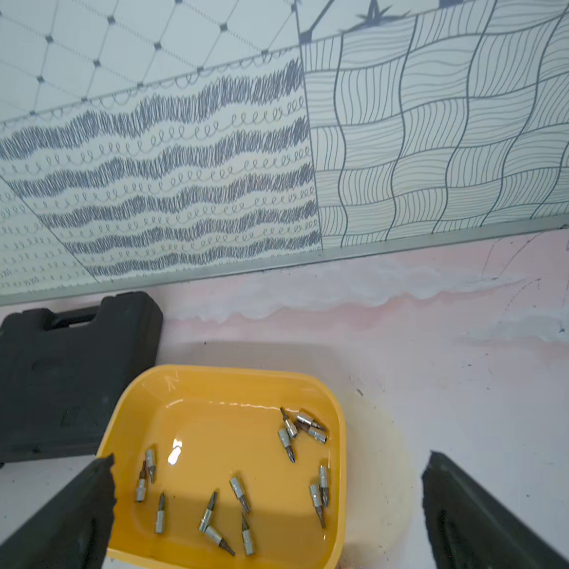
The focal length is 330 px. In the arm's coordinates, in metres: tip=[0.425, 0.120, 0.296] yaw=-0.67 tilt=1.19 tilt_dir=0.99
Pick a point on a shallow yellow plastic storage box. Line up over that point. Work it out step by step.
Shallow yellow plastic storage box: pixel (208, 417)
Where the gripper would land: (326, 550)
Gap right in the picture ≈ -0.129 m
Gap up in the picture ≈ 0.122 m
Picture right, in the arm's axes = (cos(yaw), sin(yaw)) = (cos(-0.67), sin(-0.67)) = (0.784, -0.621)
Picture up, in the arm's axes = (-sin(yaw), cos(yaw)) = (0.621, 0.784)
Move = gap right * picture right + gap up * picture up = -0.129 * (0.784, -0.621) + 0.122 * (0.621, 0.784) = (-0.025, 0.176) m
Goal = tip + move = (0.425, 0.120) + (-0.025, 0.176) = (0.400, 0.296) m
Length of the move = sqrt((-0.025)^2 + 0.176^2) = 0.178 m
Lined up already (within 0.02 m)? 0.178 >= 0.02, so no
